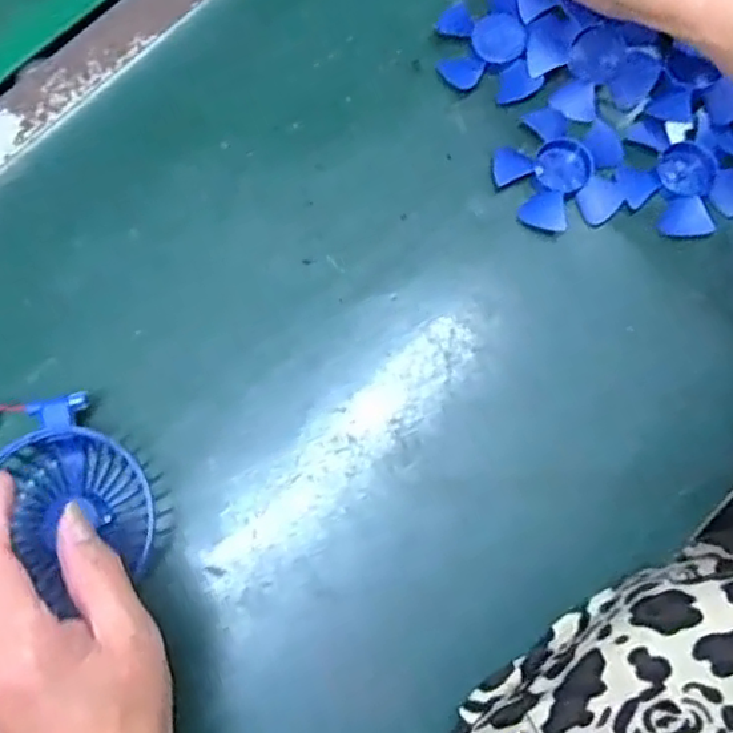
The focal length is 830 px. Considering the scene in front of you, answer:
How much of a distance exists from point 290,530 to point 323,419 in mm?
57

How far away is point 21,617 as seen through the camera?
313 mm

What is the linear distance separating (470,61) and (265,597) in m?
0.311

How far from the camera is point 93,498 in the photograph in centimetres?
42.0

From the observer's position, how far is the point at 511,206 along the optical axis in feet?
1.493

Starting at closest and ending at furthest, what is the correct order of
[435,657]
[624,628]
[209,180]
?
[624,628] < [435,657] < [209,180]

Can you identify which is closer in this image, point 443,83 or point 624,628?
point 624,628

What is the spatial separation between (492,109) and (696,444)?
210mm

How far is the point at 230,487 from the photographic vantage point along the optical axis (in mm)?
428

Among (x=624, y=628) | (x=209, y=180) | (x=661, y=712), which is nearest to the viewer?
(x=661, y=712)

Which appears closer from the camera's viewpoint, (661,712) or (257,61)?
(661,712)

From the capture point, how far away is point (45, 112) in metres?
0.460

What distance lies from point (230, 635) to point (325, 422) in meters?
0.112

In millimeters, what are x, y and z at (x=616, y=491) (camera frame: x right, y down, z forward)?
(125, 61, 432)

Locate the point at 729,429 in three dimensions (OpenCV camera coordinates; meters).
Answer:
(0.186, 0.030, 0.440)

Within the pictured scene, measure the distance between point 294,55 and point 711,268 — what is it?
0.263 meters

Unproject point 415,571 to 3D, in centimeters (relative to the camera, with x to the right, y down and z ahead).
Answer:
(2.3, 9.9, 42.1)

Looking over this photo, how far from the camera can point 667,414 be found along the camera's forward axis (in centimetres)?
44.2

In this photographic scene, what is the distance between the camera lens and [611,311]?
1.476ft

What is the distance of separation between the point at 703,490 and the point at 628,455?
39mm

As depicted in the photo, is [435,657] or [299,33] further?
[299,33]

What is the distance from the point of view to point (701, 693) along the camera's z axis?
0.280 m

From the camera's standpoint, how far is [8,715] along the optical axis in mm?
311
